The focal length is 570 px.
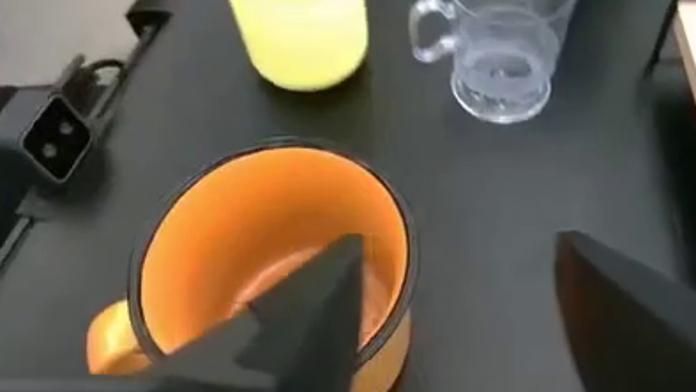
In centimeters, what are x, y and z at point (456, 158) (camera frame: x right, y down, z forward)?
(6.7, -2.4, 34.7)

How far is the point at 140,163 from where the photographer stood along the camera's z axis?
378mm

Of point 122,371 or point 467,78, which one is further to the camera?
point 467,78

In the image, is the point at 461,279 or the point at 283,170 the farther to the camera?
the point at 461,279

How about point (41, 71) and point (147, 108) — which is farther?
point (41, 71)

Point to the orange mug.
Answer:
(278, 278)

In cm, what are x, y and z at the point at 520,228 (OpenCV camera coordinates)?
(9.7, 1.8, 31.5)

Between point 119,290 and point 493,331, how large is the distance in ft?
0.666

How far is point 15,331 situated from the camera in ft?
1.069

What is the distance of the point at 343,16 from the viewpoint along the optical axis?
1.140ft

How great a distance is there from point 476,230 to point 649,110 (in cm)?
14.5

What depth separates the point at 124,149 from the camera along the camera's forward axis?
386 millimetres

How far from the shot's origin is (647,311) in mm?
70

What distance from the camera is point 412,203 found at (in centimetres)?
33.4

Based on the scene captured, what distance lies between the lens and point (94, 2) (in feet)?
6.239

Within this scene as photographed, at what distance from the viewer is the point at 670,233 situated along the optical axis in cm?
30.1

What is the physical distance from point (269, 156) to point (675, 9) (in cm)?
27.5

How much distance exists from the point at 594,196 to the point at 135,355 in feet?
0.809
